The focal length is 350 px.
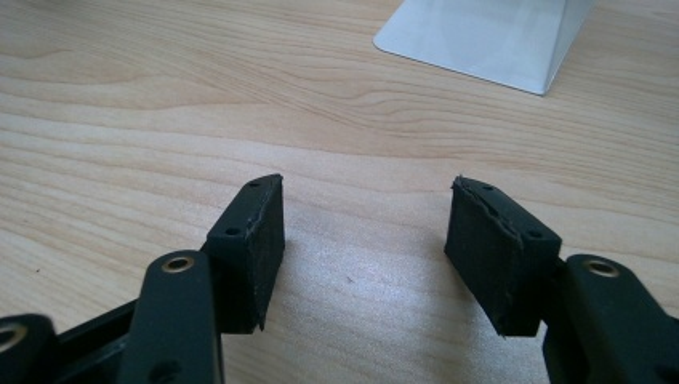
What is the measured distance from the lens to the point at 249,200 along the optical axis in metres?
0.08

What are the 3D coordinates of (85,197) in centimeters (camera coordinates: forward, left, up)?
(11.7, 8.5, -0.2)

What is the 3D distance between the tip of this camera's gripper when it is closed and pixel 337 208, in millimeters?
10

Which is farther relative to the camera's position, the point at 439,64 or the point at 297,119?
the point at 439,64

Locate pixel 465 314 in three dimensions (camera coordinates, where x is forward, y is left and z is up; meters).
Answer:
(0.095, -0.035, -0.034)

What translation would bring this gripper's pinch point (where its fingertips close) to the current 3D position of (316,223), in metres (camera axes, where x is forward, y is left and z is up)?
(0.000, 0.016, -0.004)

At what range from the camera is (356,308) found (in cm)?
9.6

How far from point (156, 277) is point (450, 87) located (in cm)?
13.9

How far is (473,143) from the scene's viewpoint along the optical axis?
13.4cm

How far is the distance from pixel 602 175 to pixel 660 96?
64mm

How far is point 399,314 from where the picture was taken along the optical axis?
3.74 inches

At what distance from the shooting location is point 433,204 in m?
0.12

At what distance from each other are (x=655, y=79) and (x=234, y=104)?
0.19 meters

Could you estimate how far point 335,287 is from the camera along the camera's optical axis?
0.10m

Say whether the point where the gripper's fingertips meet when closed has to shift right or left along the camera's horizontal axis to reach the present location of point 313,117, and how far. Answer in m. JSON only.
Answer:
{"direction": "left", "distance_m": 0.019}

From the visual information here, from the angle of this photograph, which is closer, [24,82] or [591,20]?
[24,82]

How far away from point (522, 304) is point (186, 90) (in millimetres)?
147

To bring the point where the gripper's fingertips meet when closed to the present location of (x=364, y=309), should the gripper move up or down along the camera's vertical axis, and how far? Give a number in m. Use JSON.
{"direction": "down", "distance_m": 0.026}

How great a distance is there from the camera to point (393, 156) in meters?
0.13

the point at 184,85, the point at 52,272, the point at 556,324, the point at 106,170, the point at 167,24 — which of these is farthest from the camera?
the point at 167,24

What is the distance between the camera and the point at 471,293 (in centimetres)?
9.9

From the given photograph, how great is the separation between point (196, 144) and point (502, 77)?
135mm

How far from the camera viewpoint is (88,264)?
4.02 inches

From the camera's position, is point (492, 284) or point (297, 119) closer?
point (492, 284)

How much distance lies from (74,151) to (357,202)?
10.7 cm

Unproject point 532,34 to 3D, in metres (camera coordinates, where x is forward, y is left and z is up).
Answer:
(0.179, -0.100, 0.082)

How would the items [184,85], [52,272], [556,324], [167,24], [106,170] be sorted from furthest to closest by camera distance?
[167,24] > [184,85] > [106,170] > [52,272] > [556,324]
